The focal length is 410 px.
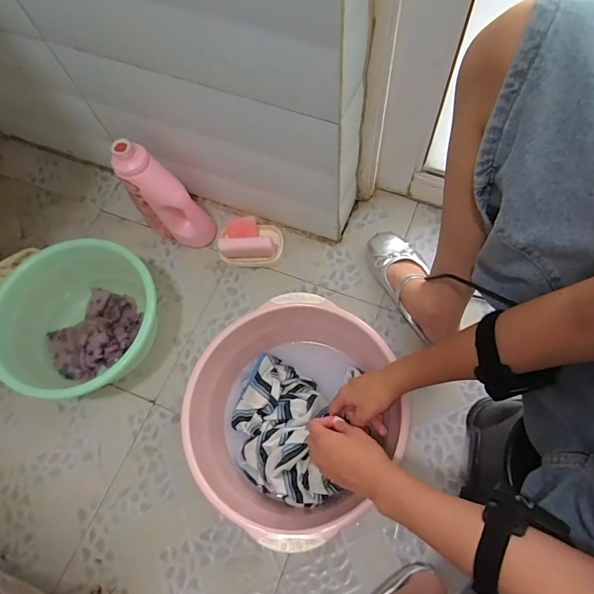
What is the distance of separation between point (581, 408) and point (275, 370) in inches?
16.55

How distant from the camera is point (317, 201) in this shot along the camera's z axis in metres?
0.72

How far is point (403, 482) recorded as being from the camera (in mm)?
404

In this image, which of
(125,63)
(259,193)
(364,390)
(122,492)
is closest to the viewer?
(364,390)

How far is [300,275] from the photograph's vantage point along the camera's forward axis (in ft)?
2.58

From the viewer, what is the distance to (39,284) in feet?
2.43

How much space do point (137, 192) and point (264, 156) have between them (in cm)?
22.6

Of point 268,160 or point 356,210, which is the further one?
point 356,210

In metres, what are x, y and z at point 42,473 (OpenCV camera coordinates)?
(-0.413, 0.289, 0.696)

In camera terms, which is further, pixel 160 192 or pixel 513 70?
pixel 160 192

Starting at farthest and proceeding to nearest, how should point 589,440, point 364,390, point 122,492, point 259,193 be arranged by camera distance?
point 259,193 → point 122,492 → point 364,390 → point 589,440

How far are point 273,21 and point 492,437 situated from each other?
596mm

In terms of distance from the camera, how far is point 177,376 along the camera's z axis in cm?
73.5

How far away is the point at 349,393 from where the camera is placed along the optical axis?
546 mm

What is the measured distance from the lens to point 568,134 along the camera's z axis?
310mm

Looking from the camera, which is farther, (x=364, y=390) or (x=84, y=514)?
(x=84, y=514)

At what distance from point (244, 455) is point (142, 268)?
349 mm

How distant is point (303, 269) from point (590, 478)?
1.814ft

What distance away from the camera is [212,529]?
0.63m

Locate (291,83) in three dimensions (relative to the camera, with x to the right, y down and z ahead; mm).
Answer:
(-5, -258, 500)

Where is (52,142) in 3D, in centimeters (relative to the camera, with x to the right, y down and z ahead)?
(-52.9, -33.7, 94.1)

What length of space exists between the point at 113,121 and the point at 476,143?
640mm

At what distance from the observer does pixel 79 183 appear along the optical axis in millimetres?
935
